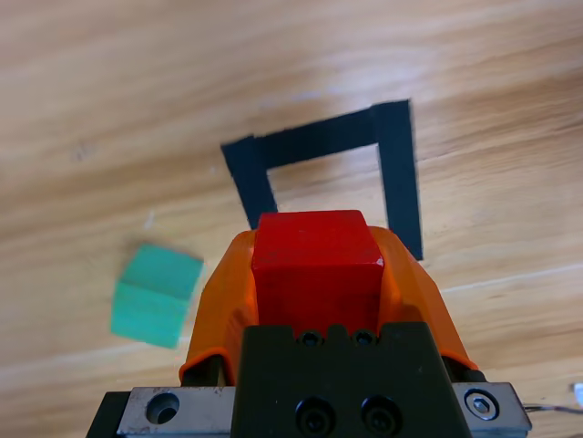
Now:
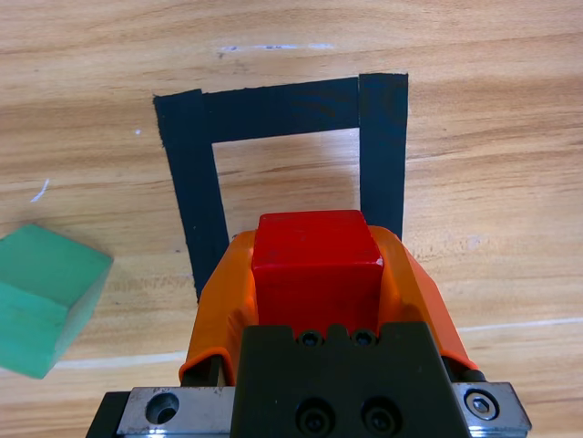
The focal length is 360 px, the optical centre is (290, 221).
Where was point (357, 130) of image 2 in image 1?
[376, 145]
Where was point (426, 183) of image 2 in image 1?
[436, 177]
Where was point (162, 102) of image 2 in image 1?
[226, 147]
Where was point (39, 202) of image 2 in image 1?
[150, 227]
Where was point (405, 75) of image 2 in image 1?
[406, 100]
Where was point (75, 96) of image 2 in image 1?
[165, 152]
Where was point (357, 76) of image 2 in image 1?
[369, 107]
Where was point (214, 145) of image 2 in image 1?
[268, 171]
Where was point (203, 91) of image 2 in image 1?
[254, 136]
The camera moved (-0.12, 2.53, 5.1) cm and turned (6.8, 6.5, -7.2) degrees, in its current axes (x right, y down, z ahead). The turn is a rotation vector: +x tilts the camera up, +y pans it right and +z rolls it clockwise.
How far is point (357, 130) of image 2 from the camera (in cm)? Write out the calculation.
Match in image 1: (376, 145)
Lens distortion: small
With the camera's turn undone = (376, 145) rotated by (-6.8, -6.5, 7.2) degrees = (339, 198)
Shift in y = 198 − 130 = 68 px
Pixels from centre = 198 − 221 = -23 px
Depth = (focal length × move down − pixels from centre × move ahead) ÷ shift = (360 × 2.53 − (-23) × 5.1) ÷ 68 = (910.8 − (-117.3)) ÷ 68 = 1028.1 ÷ 68 = 15.1 cm
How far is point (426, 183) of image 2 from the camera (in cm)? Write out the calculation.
Match in image 1: (436, 177)
Lens distortion: small
With the camera's turn undone = (436, 177) rotated by (-6.8, -6.5, 7.2) degrees = (391, 236)
Shift in y = 236 − 183 = 53 px
Pixels from centre = 236 − 221 = 15 px
Depth = (focal length × move down − pixels from centre × move ahead) ÷ shift = (360 × 2.53 − 15 × 5.1) ÷ 53 = (910.8 − 76.5) ÷ 53 = 834.3 ÷ 53 = 15.7 cm
